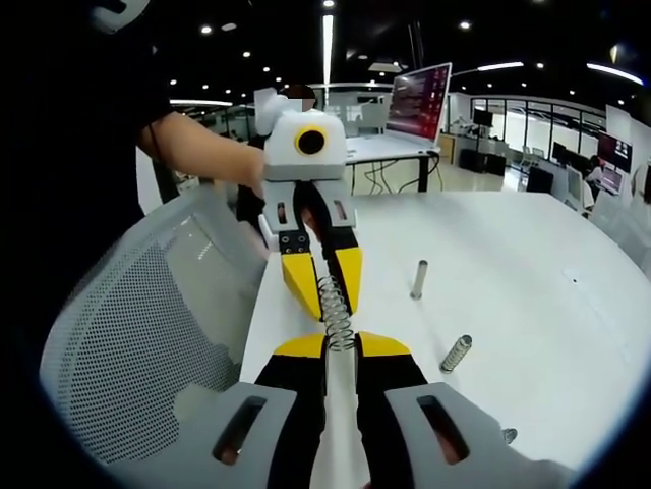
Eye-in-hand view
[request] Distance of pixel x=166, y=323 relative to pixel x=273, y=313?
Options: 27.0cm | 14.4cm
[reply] 14.4cm
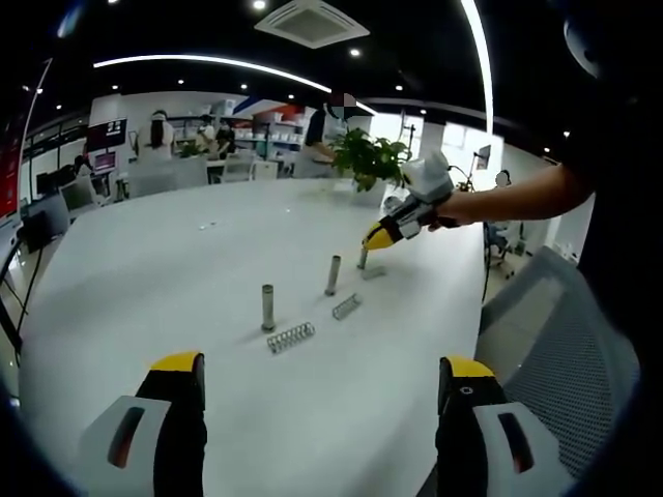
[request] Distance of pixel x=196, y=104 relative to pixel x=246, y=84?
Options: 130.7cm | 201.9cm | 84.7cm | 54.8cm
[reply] 130.7cm
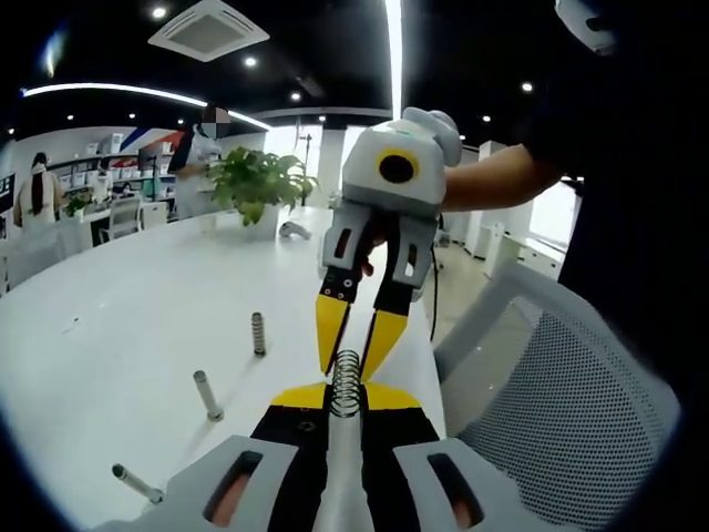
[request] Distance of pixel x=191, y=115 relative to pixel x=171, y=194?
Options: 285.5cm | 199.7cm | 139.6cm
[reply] 199.7cm
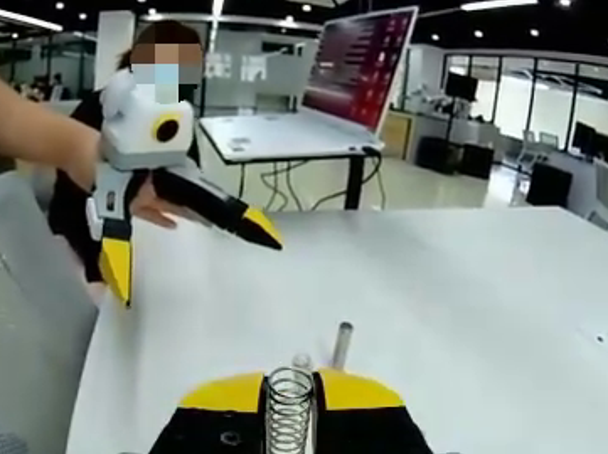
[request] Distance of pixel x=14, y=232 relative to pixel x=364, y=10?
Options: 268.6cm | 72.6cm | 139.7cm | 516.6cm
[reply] 72.6cm
